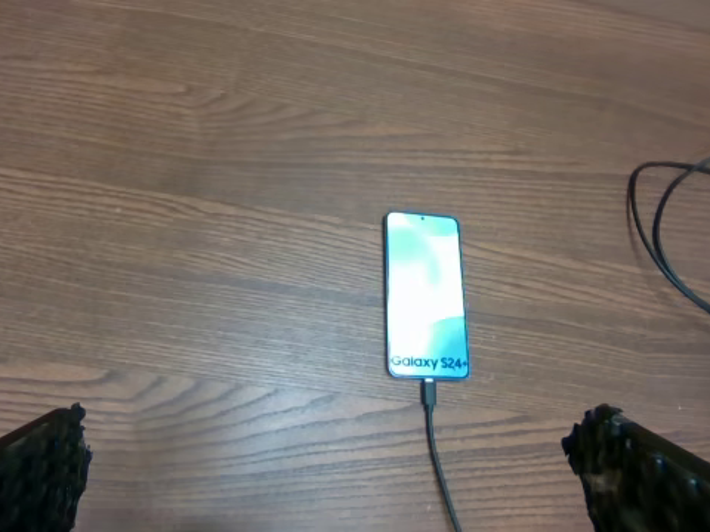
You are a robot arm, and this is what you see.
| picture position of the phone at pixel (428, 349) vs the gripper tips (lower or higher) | higher |
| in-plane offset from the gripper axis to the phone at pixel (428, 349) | 10.1 centimeters to the right and 18.4 centimeters down |
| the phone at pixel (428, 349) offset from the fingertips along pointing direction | 28.5 centimeters |
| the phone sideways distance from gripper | 10.1 centimeters to the right |
